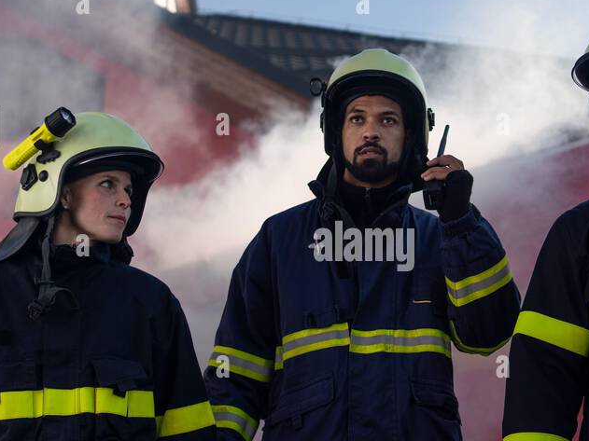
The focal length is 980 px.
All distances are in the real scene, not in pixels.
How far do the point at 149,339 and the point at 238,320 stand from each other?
318 mm

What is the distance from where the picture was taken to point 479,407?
14.9ft

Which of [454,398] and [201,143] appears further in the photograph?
[201,143]

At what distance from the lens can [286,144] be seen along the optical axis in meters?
8.12

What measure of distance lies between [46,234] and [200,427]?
2.09 feet

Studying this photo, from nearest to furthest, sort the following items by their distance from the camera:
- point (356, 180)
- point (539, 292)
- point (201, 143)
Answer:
point (539, 292) < point (356, 180) < point (201, 143)

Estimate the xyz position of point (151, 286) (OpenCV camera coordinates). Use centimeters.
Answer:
(-38, 18, 268)

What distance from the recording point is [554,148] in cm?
466

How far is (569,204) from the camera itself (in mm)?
4508

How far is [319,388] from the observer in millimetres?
2501

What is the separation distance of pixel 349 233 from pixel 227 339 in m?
0.46

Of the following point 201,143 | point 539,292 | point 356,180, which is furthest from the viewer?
point 201,143

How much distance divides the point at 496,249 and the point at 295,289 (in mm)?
564

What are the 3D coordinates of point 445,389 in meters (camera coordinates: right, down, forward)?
(0.39, 0.43, 2.49)

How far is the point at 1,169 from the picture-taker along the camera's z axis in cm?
754

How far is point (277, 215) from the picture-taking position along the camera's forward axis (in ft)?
9.61

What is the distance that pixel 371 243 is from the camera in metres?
2.69

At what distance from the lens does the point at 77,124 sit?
2.73 m

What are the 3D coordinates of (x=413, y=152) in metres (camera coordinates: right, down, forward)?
(0.35, -0.20, 2.87)

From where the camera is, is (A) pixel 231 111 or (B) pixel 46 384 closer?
(B) pixel 46 384

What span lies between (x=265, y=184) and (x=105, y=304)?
4721 mm

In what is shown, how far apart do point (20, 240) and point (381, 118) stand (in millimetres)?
1029
